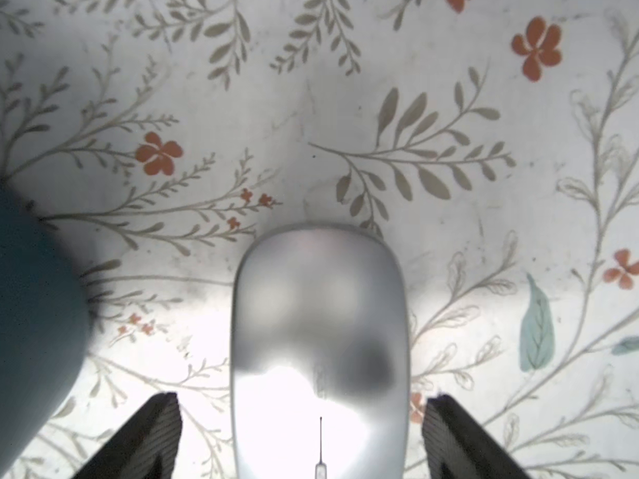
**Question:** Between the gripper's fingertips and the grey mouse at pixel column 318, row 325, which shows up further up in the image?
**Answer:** In the image, the grey mouse at pixel column 318, row 325 appears further up.

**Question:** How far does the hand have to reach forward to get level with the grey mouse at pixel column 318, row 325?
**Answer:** It's 1.7 centimetres.

